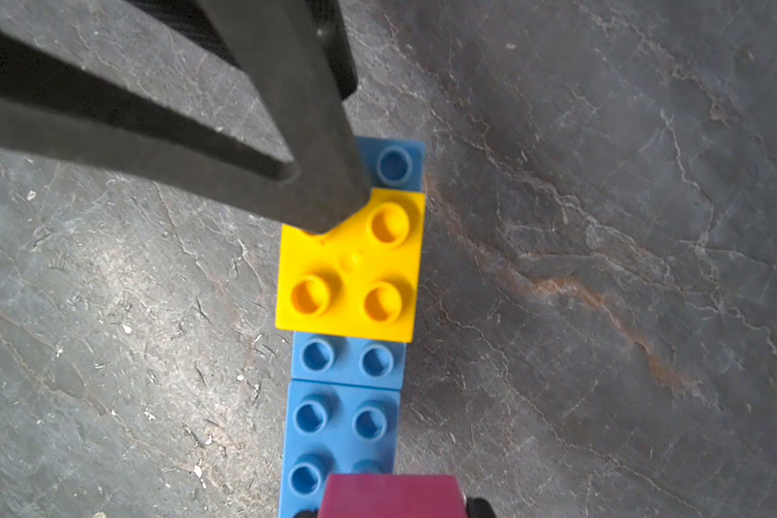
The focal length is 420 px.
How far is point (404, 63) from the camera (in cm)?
18.3
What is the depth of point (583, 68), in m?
0.181
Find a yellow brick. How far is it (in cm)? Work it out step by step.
Pixel: (347, 271)
Edge pixels: (280, 255), (418, 268)
Size in the image = √((418 − 280)² + (268 − 255)²) = 139 px
Actual size ≈ 3.2 cm
Depth = focal length × actual size ÷ size in the image = 420 × 3.2 ÷ 139 = 9.7 cm
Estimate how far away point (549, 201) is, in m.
0.186
